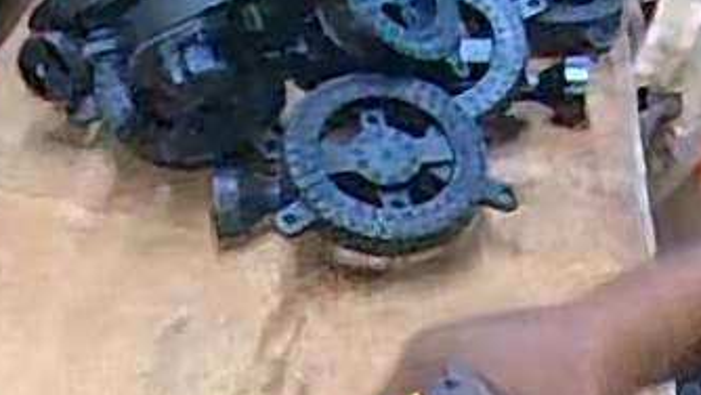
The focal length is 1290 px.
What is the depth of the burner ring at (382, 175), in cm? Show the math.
Edges: (285, 188), (513, 188)
Physical size ~ 15.2 cm
Apparent size = 513 - 285 = 228 px
Depth = focal length * physical size / apparent size = 1290 * 15.2 / 228 = 86.0 cm
